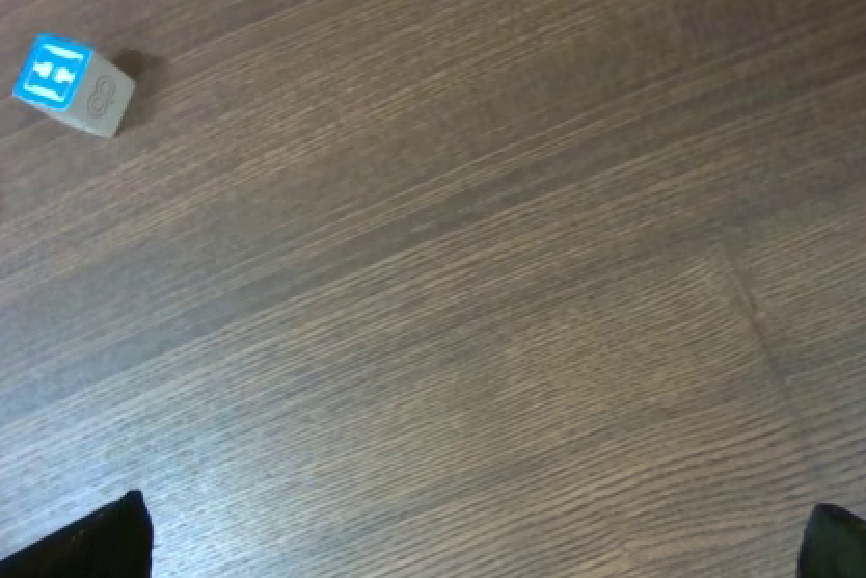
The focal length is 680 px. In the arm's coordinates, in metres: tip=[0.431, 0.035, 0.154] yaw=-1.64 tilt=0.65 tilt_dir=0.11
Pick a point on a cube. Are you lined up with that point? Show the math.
Cube: at (73, 84)
Going straight down, the gripper lands at: (534, 474)
Gap right in the image ≈ -0.192 m
Gap up in the image ≈ 0.159 m
Image right, in the arm's axes = (cos(yaw), sin(yaw)) = (cos(-1.64), sin(-1.64)) = (-0.069, -0.998)
Image up, in the arm's axes = (-sin(yaw), cos(yaw)) = (0.998, -0.069)
Move = gap right × image right + gap up × image up = -0.192 × (-0.069, -0.998) + 0.159 × (0.998, -0.069) = (0.172, 0.181) m
New position = tip + move = (0.431, 0.035) + (0.172, 0.181) = (0.603, 0.216) m
Length of the move = √(0.172² + 0.181²) = 0.250 m
Lined up (within 0.02 m)? 0.250 ≥ 0.02, so no
